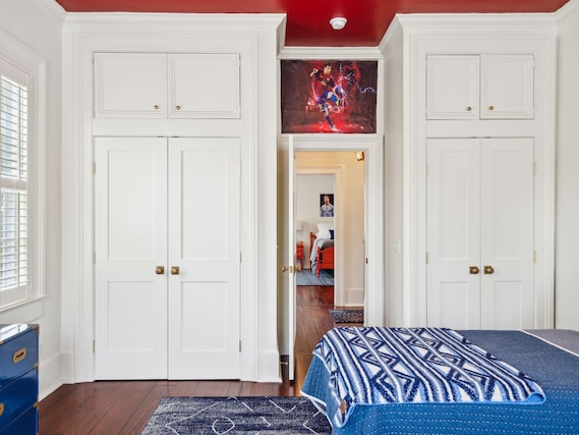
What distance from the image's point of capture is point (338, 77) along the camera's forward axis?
12.2ft

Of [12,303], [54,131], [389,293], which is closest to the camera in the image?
[12,303]

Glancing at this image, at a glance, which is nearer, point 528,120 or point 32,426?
point 32,426

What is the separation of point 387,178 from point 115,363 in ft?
9.05

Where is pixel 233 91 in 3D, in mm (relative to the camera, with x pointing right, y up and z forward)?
(-442, 995, 3151)

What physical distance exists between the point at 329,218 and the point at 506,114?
7.18 metres

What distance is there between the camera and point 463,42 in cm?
317

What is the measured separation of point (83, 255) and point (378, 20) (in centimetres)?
295

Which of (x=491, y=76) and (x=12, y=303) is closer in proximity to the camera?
(x=12, y=303)

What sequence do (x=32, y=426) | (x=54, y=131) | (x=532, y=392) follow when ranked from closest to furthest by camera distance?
(x=532, y=392), (x=32, y=426), (x=54, y=131)

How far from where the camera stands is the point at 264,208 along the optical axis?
10.5ft

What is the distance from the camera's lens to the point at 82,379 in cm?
308

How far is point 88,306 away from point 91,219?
68cm

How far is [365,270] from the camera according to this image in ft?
12.7

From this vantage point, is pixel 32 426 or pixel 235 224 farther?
pixel 235 224

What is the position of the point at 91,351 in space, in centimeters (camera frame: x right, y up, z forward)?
(-155, -105, 309)

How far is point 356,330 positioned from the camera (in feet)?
7.51

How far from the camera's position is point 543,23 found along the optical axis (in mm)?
3154

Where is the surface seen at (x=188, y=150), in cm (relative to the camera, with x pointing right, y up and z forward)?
(-79, 53, 313)

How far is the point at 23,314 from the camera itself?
261 centimetres

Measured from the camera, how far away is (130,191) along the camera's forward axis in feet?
10.2

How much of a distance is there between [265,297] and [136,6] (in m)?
2.41

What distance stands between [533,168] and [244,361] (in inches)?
107
